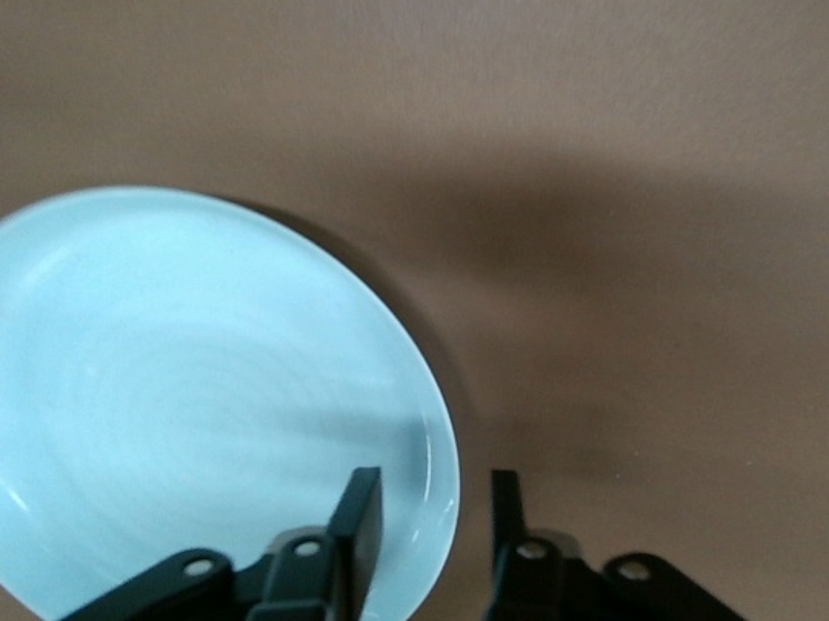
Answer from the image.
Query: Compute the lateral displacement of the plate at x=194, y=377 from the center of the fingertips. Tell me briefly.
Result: 3.4 inches left, more or less.
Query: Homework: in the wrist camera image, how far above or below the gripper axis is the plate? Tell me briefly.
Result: Target offset 1.0 inches up.
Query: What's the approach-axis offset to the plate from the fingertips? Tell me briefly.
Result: 1.8 inches along the approach axis.
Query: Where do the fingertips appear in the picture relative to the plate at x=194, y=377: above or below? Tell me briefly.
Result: In the picture, the fingertips are below the plate at x=194, y=377.
